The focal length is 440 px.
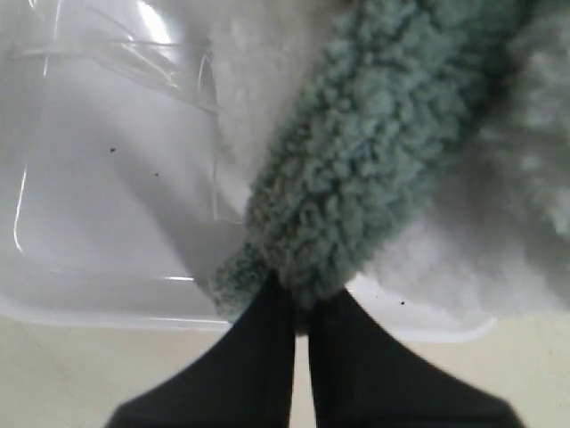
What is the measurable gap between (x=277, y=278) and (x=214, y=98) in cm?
9.4

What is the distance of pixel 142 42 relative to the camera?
0.532 ft

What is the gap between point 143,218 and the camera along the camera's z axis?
0.581ft

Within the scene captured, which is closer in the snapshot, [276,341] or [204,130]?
[276,341]

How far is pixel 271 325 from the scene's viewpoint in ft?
0.275

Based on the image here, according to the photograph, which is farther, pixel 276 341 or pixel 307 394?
pixel 307 394

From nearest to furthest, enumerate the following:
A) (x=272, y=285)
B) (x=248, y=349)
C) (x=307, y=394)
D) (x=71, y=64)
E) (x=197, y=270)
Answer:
1. (x=248, y=349)
2. (x=272, y=285)
3. (x=71, y=64)
4. (x=197, y=270)
5. (x=307, y=394)

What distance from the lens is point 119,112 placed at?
0.165 m

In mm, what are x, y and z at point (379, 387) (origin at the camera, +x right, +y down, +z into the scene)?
(13, 26, 61)

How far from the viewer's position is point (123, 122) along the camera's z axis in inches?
6.54

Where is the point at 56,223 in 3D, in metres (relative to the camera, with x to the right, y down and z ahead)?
(-0.086, 0.010, 0.167)

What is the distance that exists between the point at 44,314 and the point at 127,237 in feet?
0.135

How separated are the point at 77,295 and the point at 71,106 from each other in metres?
0.073

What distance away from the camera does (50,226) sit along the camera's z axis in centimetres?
16.6

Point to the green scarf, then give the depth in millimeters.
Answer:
(356, 178), 89 millimeters

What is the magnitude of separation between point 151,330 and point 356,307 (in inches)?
4.97

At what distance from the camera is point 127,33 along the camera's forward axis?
0.160 meters

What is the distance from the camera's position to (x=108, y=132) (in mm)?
165
